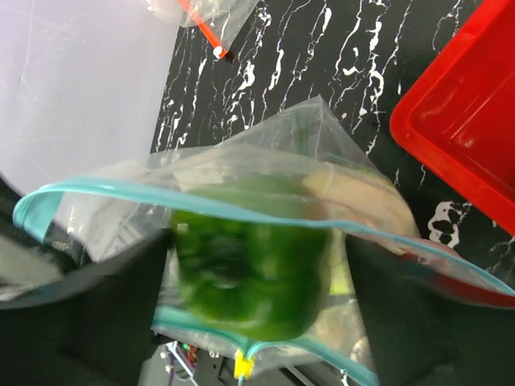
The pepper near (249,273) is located 2.8 centimetres from the end effector's fingertips.
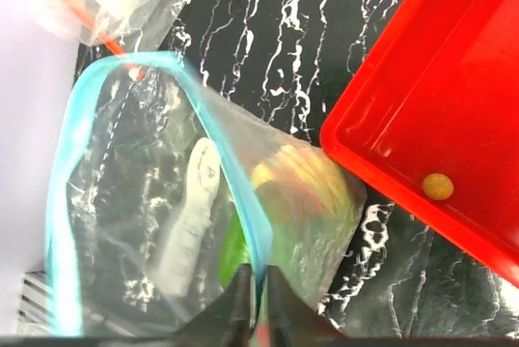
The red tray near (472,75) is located 28.2 centimetres from the end effector's fingertips.
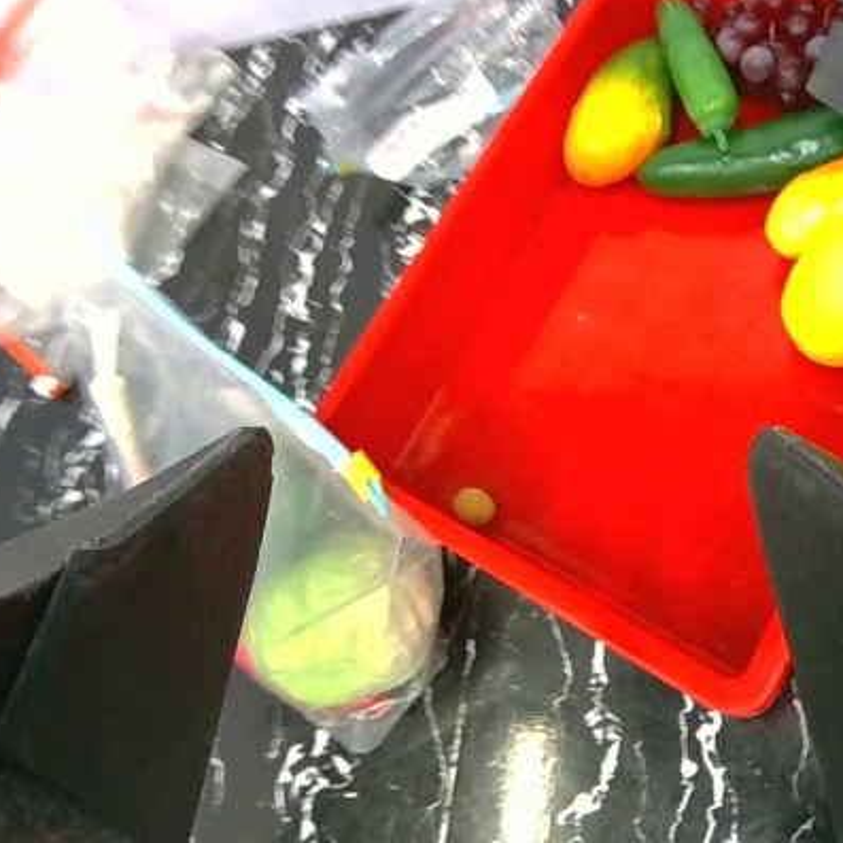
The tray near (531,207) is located 43.4 centimetres from the end effector's fingertips.
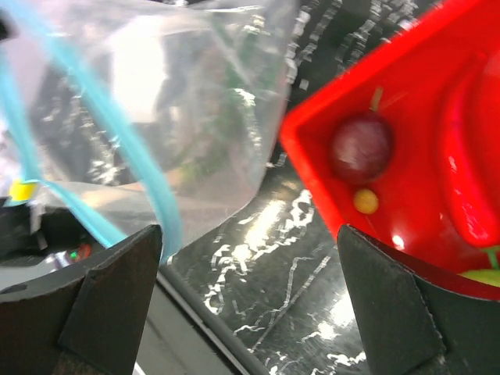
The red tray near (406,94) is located 22.2 centimetres from the end effector's fingertips.
